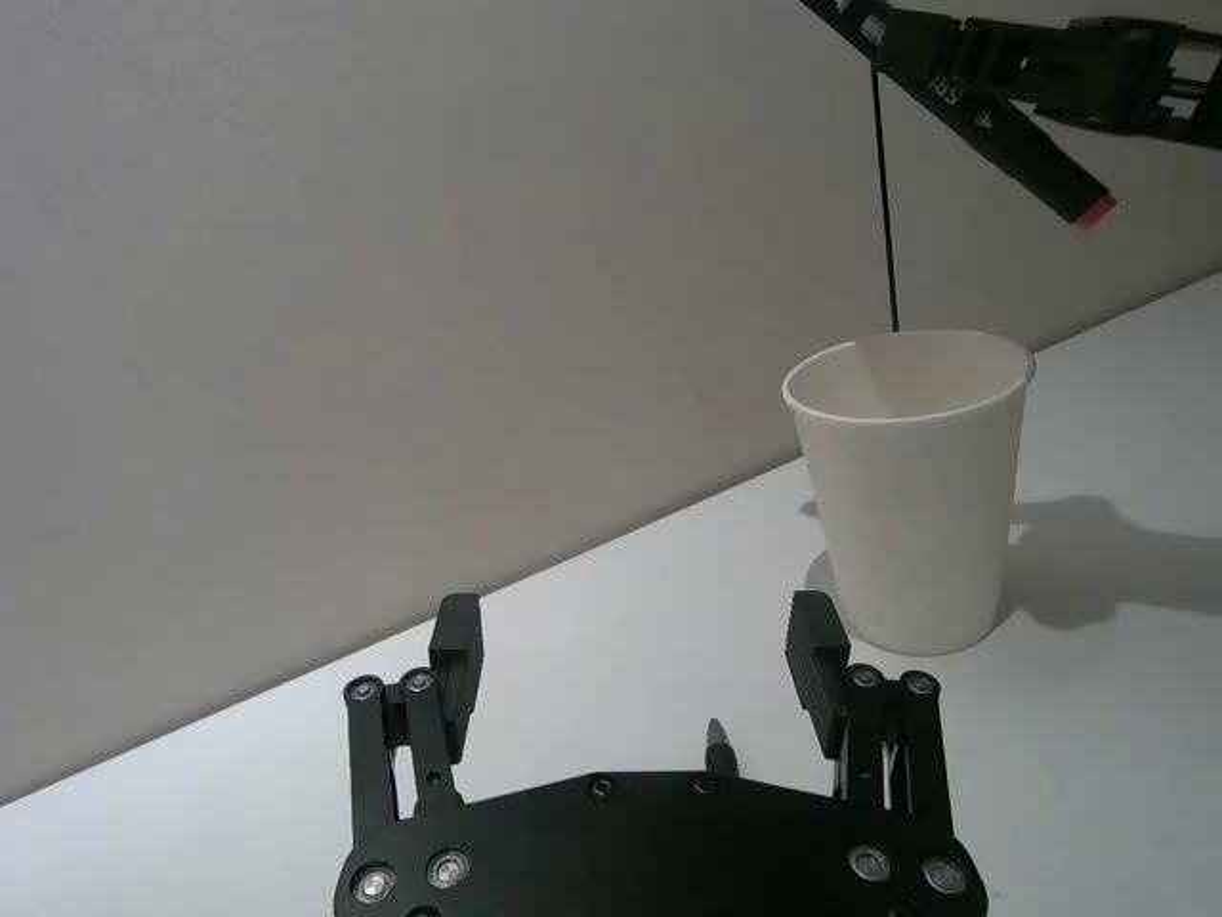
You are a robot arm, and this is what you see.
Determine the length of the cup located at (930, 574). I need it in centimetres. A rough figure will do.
13 centimetres
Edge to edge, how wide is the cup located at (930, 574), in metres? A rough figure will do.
0.07 metres
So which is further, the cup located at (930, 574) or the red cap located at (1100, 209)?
the cup
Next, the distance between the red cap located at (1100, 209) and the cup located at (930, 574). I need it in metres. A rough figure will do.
0.13 metres
